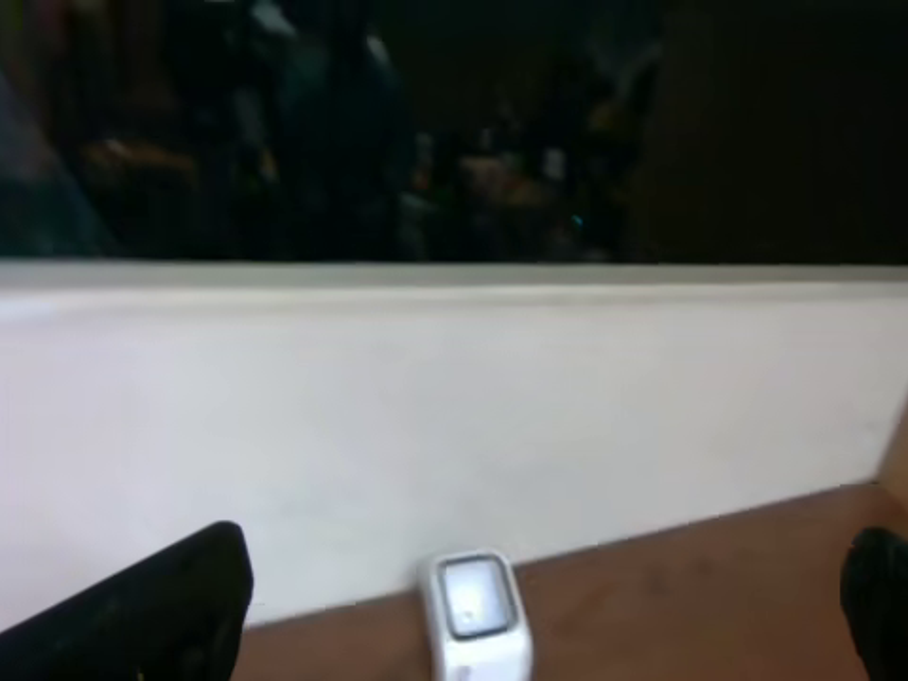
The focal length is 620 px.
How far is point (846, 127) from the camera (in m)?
0.837
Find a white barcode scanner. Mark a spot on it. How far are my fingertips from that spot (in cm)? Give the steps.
Where the fingertips would meet: pixel (536, 559), depth ≈ 9.5 cm
White barcode scanner: pixel (481, 636), depth ≈ 59.9 cm
Forward = object depth − fingertip depth = 59.9 − 9.5 = 50.4 cm
Right of the fingertips ≈ -5.9 cm
Down from the fingertips ≈ 25.5 cm
Total distance = √(forward² + right² + down²) = √(50.4² + (-5.9)² + 25.5²) = 56.8 cm
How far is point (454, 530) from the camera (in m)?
0.715
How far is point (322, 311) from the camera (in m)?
0.538
